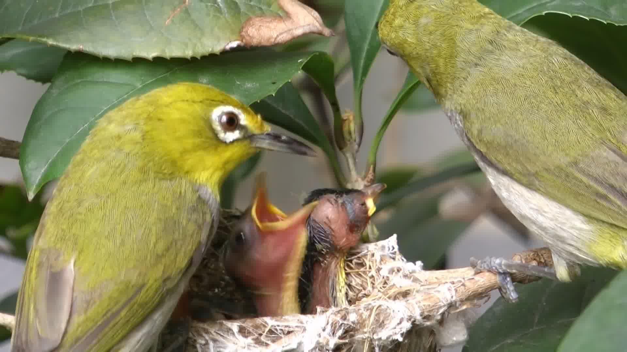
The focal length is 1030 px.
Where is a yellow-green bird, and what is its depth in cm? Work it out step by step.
Position in the image: (134, 218)
Edges: (39, 351), (222, 93)
Size in pixels = sqrt((222 - 39)^2 + (351 - 93)^2) = 316 px
True size ≈ 5.3 cm
Distance = focal length * true size / size in pixels = 1030 * 5.3 / 316 = 17.3 cm
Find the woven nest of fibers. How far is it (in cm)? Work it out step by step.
Position in the image: (360, 323)
Edges: (194, 318), (533, 278)
Size in pixels = sqrt((533 - 194)^2 + (318 - 278)^2) = 341 px
True size ≈ 6.0 cm
Distance = focal length * true size / size in pixels = 1030 * 6.0 / 341 = 18.1 cm
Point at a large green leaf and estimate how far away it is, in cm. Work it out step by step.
Position in the image: (130, 80)
Edges: (27, 127), (328, 55)
Size in pixels = sqrt((328 - 27)^2 + (127 - 55)^2) = 309 px
True size ≈ 5.5 cm
Distance = focal length * true size / size in pixels = 1030 * 5.5 / 309 = 18.3 cm
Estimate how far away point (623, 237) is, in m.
0.176
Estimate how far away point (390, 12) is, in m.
0.195
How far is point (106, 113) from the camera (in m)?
0.183
